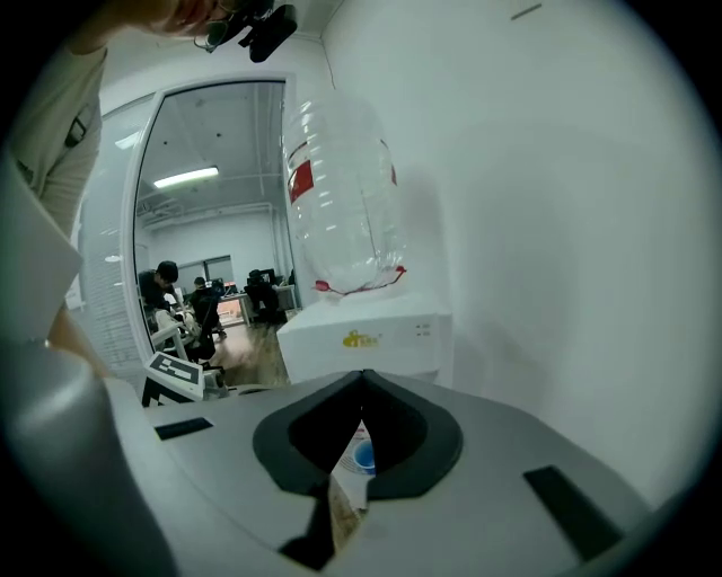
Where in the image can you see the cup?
(363,456)

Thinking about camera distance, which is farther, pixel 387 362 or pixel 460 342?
pixel 460 342

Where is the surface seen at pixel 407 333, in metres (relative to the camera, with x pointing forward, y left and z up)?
(0.247, -0.070, -0.069)

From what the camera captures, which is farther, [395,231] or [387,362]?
[395,231]

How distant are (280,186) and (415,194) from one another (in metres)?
4.403

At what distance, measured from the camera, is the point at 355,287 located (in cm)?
33.3

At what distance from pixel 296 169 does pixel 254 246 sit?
4267mm

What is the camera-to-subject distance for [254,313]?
3385 millimetres

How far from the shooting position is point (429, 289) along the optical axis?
484 mm

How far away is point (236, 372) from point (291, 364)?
6.894 ft

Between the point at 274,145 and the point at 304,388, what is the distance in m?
3.750

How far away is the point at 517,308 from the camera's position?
0.273 m

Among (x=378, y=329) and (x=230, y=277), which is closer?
(x=378, y=329)

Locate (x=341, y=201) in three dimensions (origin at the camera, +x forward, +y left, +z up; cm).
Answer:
(27.4, 3.5, 14.8)

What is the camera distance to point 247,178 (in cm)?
284.3

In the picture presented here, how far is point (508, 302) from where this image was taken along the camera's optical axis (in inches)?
11.40

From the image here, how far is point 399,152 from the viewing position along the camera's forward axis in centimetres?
45.2

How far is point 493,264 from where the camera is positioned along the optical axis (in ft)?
1.005
